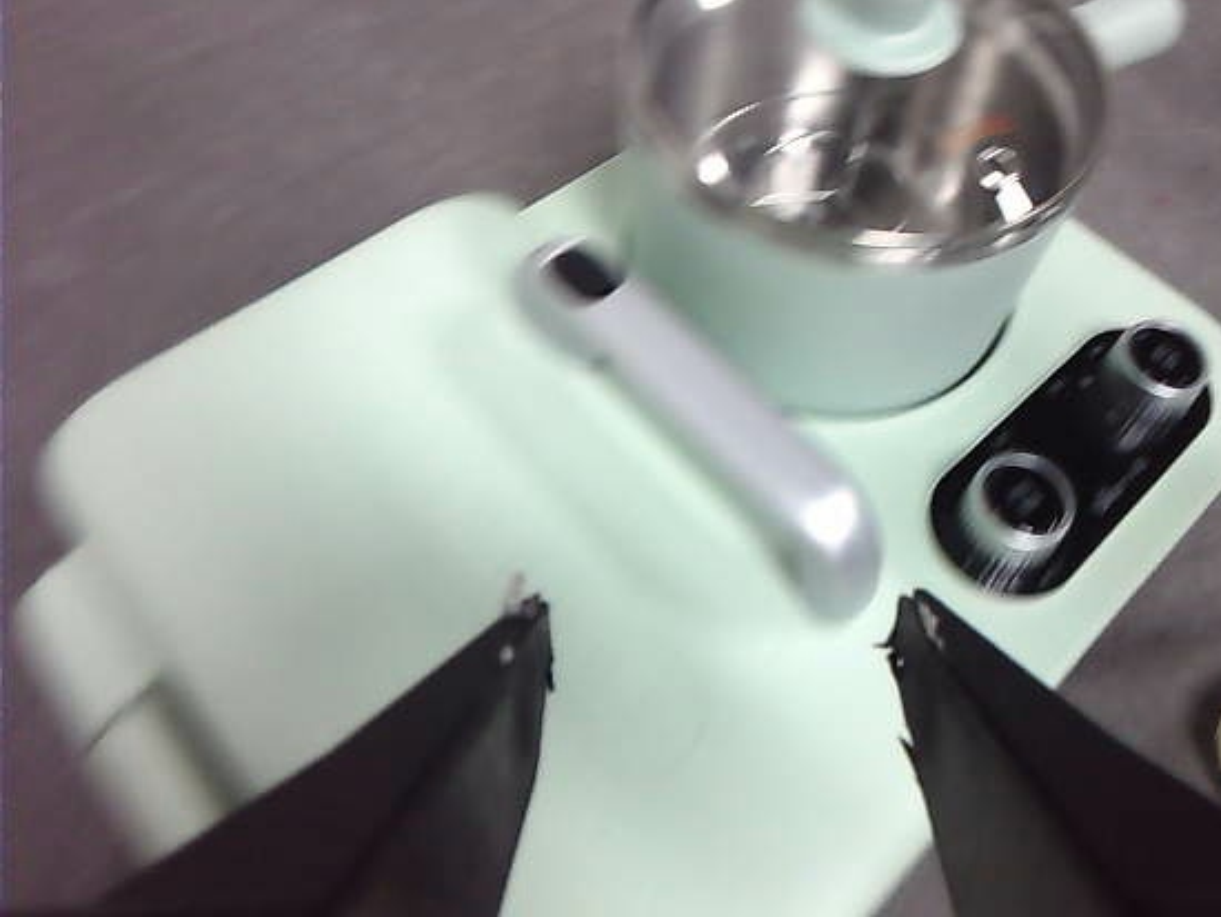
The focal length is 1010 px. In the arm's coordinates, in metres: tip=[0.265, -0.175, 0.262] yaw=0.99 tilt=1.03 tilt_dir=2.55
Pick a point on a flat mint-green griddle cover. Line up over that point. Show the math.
Flat mint-green griddle cover: at (334, 516)
Going straight down, the gripper lands at: (722, 902)
Offset right in the image ~ -0.111 m
Offset up in the image ~ 0.097 m
Image right, in the arm's axes = (cos(yaw), sin(yaw)) = (cos(0.99), sin(0.99)) = (0.549, 0.836)
Image up, in the arm's axes = (-sin(yaw), cos(yaw)) = (-0.836, 0.549)
Move = offset right * image right + offset up * image up = -0.111 * (0.549, 0.836) + 0.097 * (-0.836, 0.549) = (-0.142, -0.040) m
New position = tip + move = (0.265, -0.175) + (-0.142, -0.040) = (0.123, -0.215) m
Length of the move = sqrt((-0.142)**2 + (-0.040)**2) = 0.148 m
Lined up before the move (within 0.02 m)? 0.148 >= 0.02, so no
